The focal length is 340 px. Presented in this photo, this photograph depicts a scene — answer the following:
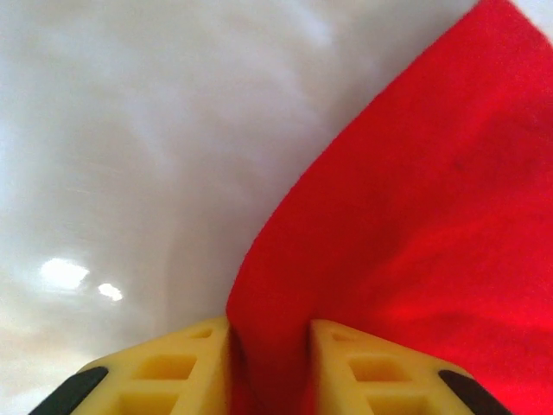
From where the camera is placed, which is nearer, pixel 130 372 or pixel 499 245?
pixel 130 372

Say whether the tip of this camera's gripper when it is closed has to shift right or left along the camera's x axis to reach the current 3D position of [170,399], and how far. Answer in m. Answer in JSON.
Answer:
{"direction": "left", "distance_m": 0.018}

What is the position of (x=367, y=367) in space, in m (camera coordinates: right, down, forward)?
(0.021, 0.033, 0.072)

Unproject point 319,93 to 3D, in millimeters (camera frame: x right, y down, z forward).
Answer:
(12, -28, 82)

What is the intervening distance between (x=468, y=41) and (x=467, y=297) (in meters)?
0.063

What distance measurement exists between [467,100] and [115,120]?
81 millimetres

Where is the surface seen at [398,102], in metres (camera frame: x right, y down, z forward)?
(0.030, -0.025, 0.078)

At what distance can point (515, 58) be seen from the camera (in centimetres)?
7.5

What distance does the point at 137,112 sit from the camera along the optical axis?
0.254 feet

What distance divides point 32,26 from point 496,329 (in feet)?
0.439

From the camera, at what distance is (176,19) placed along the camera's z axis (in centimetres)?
7.4

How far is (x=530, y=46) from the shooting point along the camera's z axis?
7.5cm

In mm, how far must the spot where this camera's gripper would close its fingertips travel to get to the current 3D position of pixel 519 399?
75

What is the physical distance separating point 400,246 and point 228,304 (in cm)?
4.4

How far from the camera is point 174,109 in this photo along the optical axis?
0.257 feet

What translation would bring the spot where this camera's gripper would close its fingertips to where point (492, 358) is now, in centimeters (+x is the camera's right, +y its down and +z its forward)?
(6.1, 0.7, 0.0)

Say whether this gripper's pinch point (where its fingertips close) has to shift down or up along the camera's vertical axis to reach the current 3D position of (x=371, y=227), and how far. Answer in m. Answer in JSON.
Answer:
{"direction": "up", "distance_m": 0.030}

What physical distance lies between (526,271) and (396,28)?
0.070m

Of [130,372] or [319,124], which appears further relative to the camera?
[319,124]

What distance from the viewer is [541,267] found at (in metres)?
0.087

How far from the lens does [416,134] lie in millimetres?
78

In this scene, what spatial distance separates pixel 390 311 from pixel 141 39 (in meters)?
0.088

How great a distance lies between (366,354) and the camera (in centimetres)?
7.1

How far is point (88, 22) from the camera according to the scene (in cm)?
7.2
